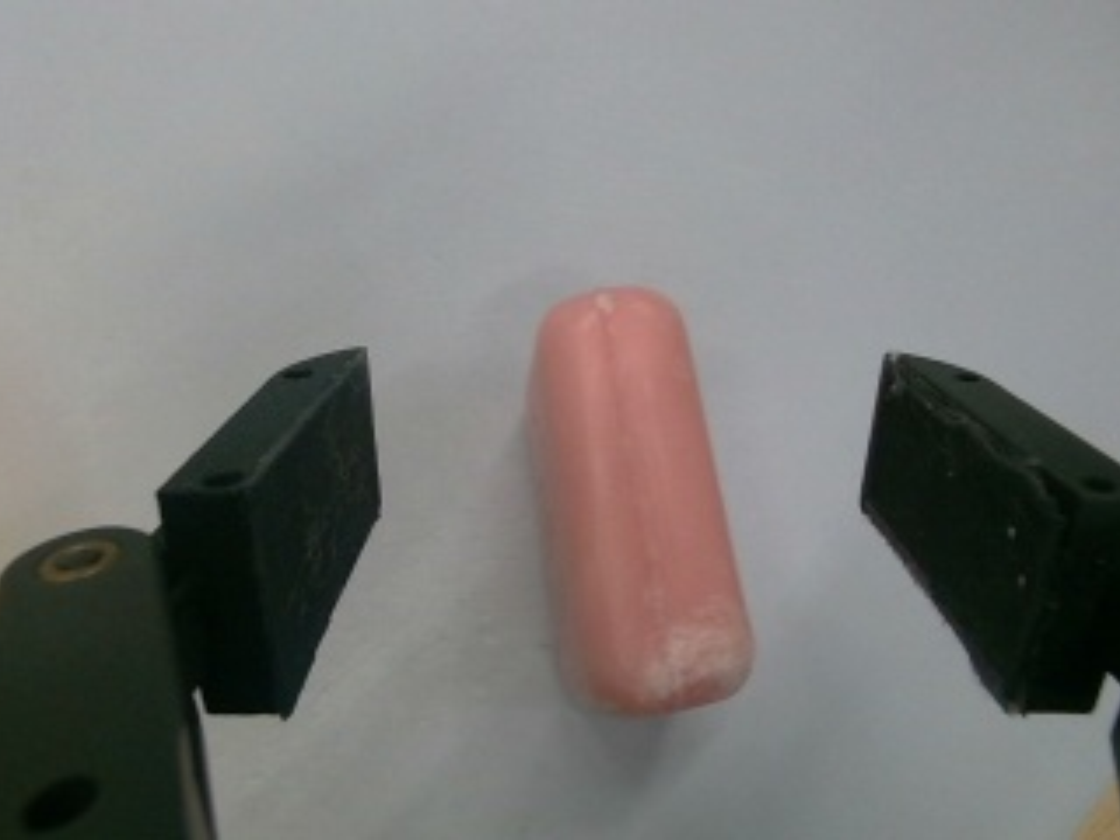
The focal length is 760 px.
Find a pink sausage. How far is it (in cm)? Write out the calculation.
Pixel: (638, 502)
Endpoints: (598, 293), (667, 710)
Span in the image = sqrt((667 - 598)^2 + (710 - 293)^2) = 423 px
Actual span ≈ 7.5 cm
Distance = focal length * actual span / span in the image = 760 * 7.5 / 423 = 13.5 cm
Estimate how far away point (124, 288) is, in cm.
19.1
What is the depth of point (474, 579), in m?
0.176
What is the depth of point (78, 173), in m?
0.200
